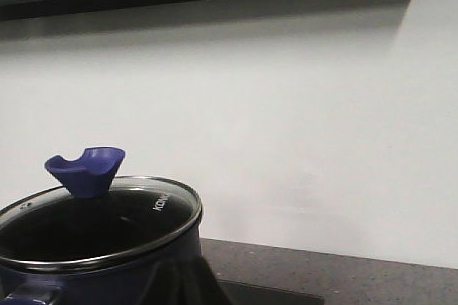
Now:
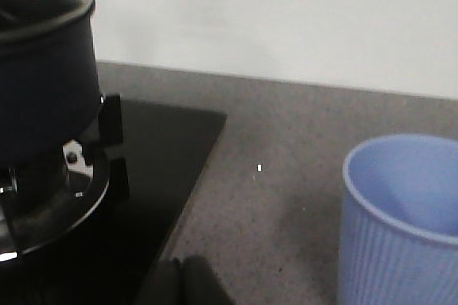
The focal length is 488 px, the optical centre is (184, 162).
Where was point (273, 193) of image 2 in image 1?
out of view
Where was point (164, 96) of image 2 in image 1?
[259, 275]
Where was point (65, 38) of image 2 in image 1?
[181, 246]
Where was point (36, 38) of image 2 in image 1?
[159, 250]
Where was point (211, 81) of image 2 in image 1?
[304, 260]
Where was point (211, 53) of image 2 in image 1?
[302, 232]
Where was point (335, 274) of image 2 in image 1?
out of view
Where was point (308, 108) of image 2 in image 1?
[408, 292]
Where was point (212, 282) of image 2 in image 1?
on the gripper
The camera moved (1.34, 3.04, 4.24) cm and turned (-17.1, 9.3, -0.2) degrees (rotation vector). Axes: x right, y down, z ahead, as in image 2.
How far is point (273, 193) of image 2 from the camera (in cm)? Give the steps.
Same point in image 1: out of view, so can't triangulate
Depth ≈ 39.2 cm
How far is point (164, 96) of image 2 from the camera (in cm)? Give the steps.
Same point in image 1: (259, 275)
Lens distortion: small
With the camera's turn undone = (259, 275) rotated by (17.1, -9.3, 0.2) degrees = (178, 127)
Shift in y = 127 − 96 = 31 px
Pixels from centre = 127 − 162 = -35 px
Depth = (focal length × move down − pixels from centre × move ahead) ÷ shift = (488 × 3.04 − (-35) × 4.24) ÷ 31 = (1483.52 − (-148.4)) ÷ 31 = 1631.92 ÷ 31 = 52.6 cm
